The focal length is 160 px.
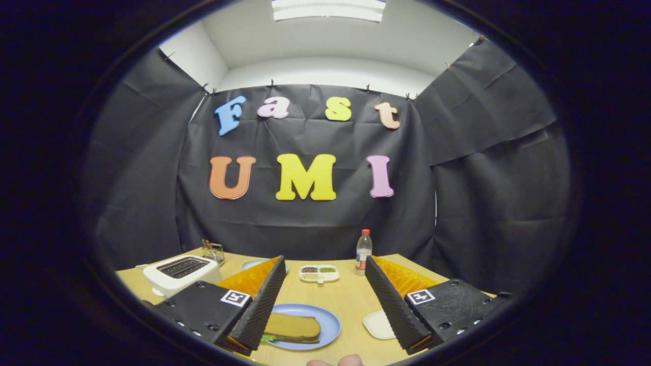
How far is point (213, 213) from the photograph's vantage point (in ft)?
2.691

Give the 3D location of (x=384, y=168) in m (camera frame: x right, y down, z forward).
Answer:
(0.356, -0.134, 1.027)

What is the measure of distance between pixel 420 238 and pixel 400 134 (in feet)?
2.809

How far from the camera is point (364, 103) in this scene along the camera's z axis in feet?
3.618

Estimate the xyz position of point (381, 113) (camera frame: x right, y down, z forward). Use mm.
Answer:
(387, -630, 1088)

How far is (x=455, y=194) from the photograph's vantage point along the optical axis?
0.805 metres

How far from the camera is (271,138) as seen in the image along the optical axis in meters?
0.982

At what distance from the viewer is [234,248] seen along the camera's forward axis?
0.809m

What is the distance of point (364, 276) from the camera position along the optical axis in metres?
0.560

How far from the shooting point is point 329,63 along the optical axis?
1147mm

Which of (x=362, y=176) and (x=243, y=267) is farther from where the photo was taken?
(x=362, y=176)

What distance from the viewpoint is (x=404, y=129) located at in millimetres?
1068

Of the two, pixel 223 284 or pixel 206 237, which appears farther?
pixel 206 237

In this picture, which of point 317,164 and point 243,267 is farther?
point 317,164

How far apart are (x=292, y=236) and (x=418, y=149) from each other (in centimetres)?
107.9

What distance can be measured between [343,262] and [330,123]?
988 millimetres

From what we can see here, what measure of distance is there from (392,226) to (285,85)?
4.758ft

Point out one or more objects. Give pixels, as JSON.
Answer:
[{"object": "blue plate", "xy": [330, 322]}]
